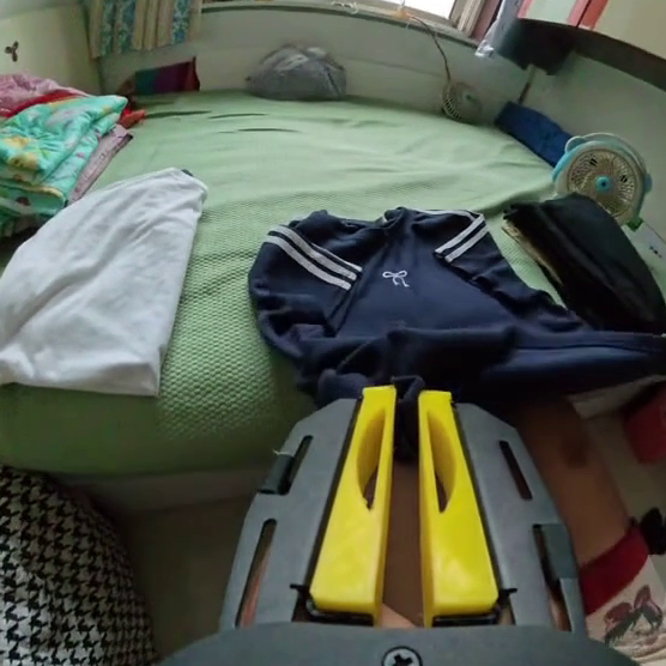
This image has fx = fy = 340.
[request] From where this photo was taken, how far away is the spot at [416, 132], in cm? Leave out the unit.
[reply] 121.4
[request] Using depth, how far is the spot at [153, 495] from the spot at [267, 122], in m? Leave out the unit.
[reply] 1.130
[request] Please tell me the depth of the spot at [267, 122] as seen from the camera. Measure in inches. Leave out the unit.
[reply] 41.7
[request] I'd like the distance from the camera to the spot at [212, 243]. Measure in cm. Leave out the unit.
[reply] 53.6
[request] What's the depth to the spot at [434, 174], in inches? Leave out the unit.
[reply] 33.7
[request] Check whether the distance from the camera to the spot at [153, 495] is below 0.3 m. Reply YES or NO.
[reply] NO
